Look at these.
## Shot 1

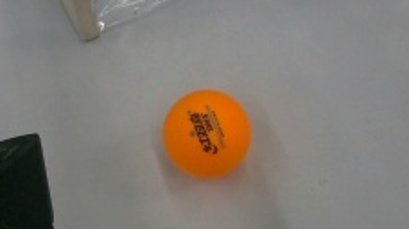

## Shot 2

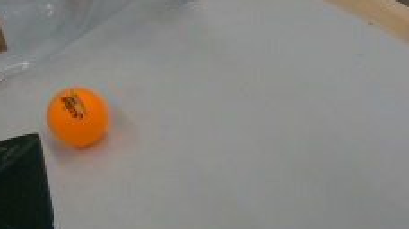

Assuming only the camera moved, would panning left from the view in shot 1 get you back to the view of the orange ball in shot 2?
no
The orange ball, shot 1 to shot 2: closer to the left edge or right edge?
left edge
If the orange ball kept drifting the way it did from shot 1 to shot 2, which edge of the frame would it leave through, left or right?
left
